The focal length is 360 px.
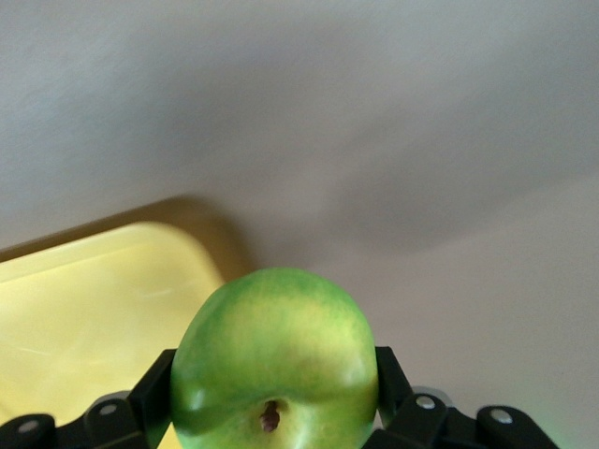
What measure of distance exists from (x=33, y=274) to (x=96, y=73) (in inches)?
6.67

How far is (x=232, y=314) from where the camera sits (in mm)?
125

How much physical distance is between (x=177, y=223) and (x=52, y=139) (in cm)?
9.1

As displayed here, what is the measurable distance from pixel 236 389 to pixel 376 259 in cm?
16.9

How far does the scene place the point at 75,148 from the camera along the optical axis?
227 millimetres

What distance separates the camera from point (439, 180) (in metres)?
0.230

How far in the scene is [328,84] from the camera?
7.97 inches

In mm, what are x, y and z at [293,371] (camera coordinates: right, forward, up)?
(-3, 116, -47)

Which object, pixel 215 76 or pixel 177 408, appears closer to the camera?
pixel 177 408

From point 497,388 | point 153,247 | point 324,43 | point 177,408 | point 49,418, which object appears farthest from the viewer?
point 497,388

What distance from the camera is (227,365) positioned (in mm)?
116

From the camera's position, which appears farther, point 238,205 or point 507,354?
point 507,354

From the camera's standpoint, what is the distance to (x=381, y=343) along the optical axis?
1.020 feet

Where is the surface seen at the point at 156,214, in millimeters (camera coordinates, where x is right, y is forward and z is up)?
(-101, 251, 8)

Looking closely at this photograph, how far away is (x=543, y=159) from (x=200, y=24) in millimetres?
214

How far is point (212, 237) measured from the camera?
25.9 centimetres

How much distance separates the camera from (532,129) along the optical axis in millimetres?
211

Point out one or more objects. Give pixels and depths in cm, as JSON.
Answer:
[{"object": "apple", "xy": [274, 361], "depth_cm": 11.6}]
